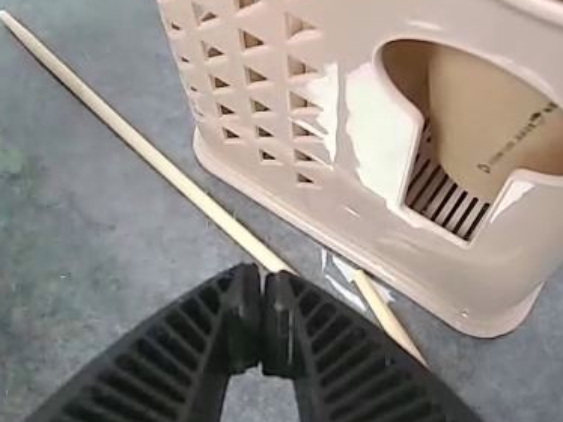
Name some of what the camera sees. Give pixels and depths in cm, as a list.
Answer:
- basket (315, 8): 14.3 cm

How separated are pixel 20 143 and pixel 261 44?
14.6 centimetres

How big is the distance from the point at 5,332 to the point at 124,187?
6.7 cm

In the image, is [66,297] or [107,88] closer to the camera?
[66,297]

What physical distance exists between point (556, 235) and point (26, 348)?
0.18 m

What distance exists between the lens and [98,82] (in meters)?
0.29

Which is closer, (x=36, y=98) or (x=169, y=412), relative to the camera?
(x=169, y=412)

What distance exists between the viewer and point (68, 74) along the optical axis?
293 millimetres

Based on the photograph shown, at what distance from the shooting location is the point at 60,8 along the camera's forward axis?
312mm

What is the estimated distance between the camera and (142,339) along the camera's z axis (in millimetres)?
107

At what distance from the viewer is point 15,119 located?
287 mm

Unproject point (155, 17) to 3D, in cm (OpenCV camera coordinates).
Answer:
(-5.7, -8.8, 30.8)

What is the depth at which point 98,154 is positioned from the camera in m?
0.28

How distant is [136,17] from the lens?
0.31 metres

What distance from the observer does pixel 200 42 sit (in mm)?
194

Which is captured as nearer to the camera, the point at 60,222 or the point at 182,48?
the point at 182,48

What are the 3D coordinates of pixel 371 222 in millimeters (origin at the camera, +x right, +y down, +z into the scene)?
(29, 4, 221)

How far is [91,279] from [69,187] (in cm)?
4.1
